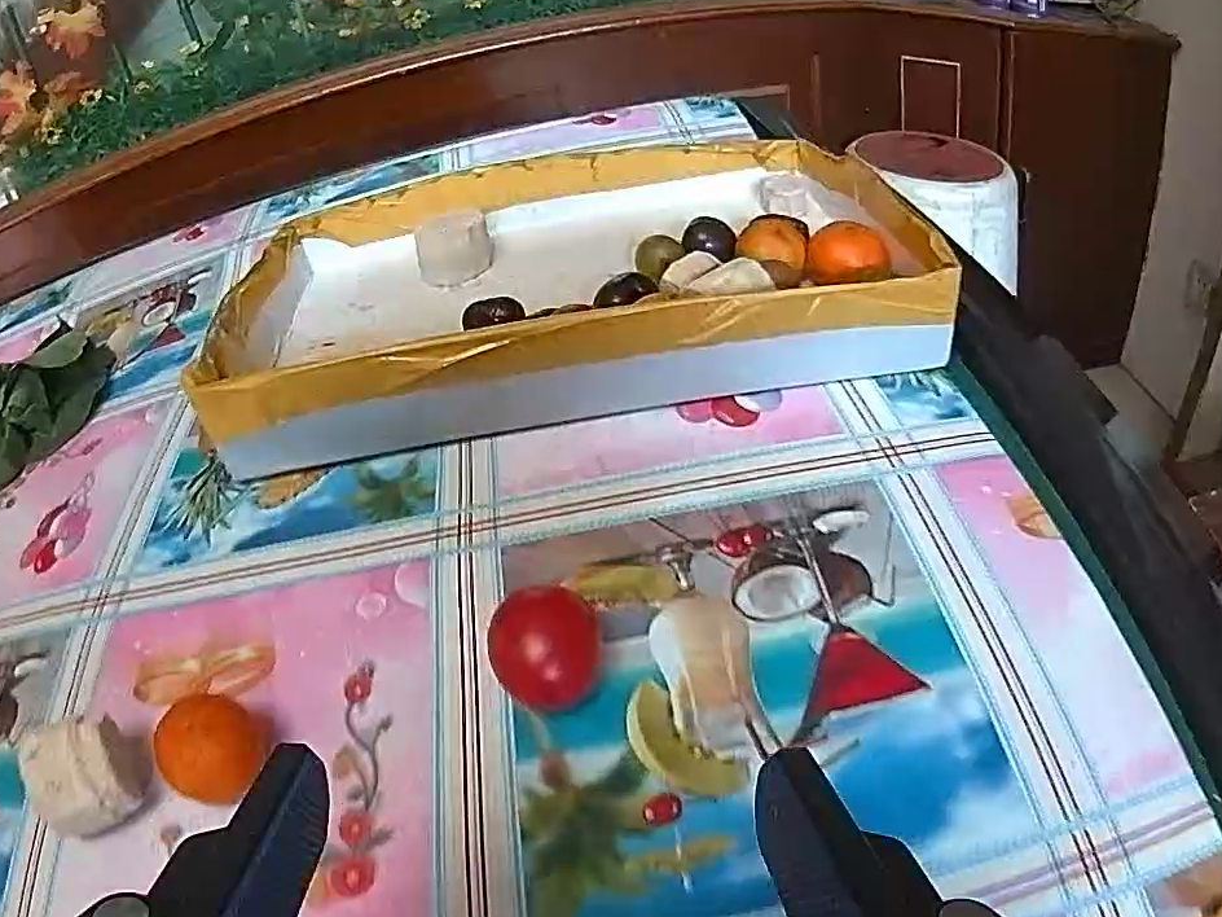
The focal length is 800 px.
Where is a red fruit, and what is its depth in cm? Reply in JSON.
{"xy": [543, 645], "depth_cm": 19.7}
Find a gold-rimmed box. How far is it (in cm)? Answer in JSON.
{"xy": [550, 360], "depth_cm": 26.4}
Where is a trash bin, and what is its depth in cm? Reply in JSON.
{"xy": [953, 185], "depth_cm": 87.0}
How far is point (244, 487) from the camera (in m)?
0.305
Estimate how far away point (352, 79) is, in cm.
102.8
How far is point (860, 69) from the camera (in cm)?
106.0
